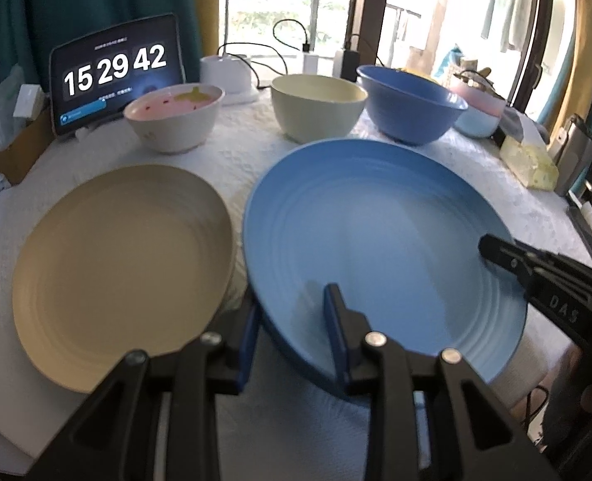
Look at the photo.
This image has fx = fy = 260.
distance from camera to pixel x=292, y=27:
1.430 metres.
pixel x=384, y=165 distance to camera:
0.198 metres.
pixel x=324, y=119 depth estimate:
0.246 metres.
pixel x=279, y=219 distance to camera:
0.153 metres.
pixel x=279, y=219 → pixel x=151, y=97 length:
0.265 metres.
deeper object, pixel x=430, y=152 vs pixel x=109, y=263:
Pixel x=430, y=152.
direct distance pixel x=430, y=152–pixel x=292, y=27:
1.869 metres.
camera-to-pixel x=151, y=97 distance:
0.252 metres.
